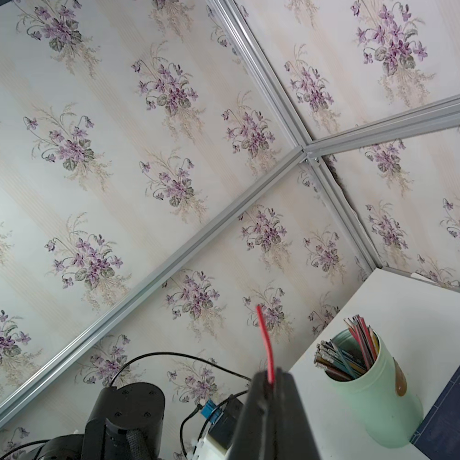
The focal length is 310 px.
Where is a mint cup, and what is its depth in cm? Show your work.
Pixel: (388, 408)
Endpoints: (356, 417), (405, 379)
Size in pixels = √((405 − 356)² + (417 − 379)²) = 62 px
Actual size ≈ 9.7 cm
Distance from the camera = focal length × actual size / size in pixels = 310 × 9.7 / 62 = 48.5 cm
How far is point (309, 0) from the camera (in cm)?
55.4
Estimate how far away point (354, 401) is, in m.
0.48
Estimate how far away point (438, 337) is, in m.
0.61
